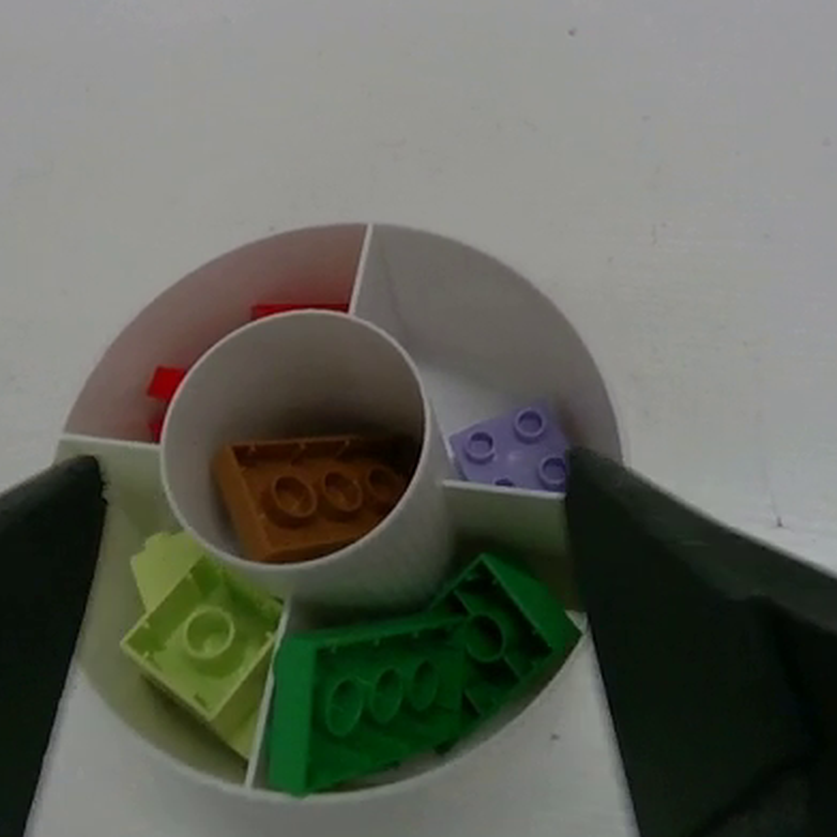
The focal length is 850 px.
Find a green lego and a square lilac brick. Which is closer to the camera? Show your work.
Green lego: pixel (367, 696), depth ≈ 19.7 cm
Square lilac brick: pixel (514, 450), depth ≈ 25.0 cm
Comparison: 19.7 < 25.0
Answer: green lego
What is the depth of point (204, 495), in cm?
20.3
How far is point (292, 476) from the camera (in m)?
0.218
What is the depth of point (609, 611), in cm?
13.1
